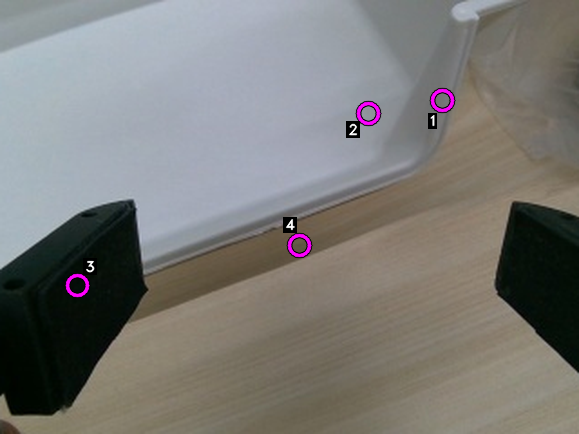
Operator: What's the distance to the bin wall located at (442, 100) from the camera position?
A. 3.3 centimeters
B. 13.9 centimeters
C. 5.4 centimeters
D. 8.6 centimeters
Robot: B
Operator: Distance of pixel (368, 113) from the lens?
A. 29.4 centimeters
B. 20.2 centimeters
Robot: B
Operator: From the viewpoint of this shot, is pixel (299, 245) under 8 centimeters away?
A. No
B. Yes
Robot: A
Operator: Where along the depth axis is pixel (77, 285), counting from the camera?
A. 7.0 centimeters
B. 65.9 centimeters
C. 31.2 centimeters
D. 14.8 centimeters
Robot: A
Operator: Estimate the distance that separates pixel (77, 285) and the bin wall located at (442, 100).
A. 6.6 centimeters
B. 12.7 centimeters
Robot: B
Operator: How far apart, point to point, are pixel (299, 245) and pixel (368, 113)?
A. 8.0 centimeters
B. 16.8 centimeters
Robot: A
